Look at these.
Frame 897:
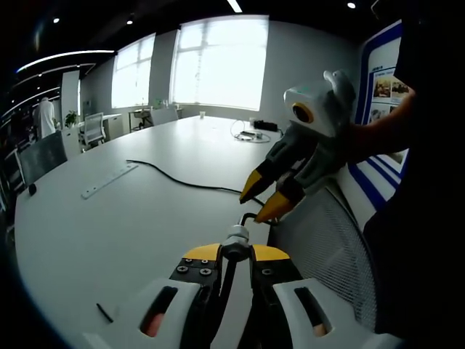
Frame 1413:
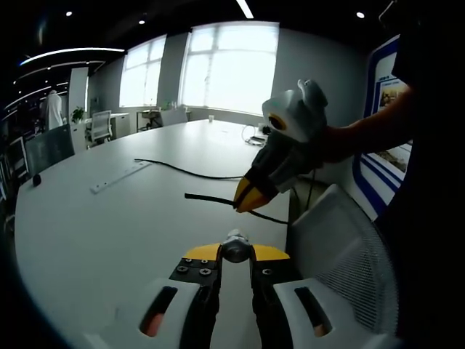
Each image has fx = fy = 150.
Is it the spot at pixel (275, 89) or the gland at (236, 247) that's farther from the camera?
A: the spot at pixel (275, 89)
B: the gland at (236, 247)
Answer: A
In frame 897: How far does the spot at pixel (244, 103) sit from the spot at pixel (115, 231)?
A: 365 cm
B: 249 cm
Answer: B
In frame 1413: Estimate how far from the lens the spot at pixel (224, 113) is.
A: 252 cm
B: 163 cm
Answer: A
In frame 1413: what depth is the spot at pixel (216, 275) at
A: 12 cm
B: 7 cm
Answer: B
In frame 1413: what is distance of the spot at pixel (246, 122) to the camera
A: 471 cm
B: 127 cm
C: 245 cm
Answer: C
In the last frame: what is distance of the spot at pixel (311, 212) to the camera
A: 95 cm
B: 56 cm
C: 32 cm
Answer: C
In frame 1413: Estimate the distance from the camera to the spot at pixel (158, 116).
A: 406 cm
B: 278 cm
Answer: B
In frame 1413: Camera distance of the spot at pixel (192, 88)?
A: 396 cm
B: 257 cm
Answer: B
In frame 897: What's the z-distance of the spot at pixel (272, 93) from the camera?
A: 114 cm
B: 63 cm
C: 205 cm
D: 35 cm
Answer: C
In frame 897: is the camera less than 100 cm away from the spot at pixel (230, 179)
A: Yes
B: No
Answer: A
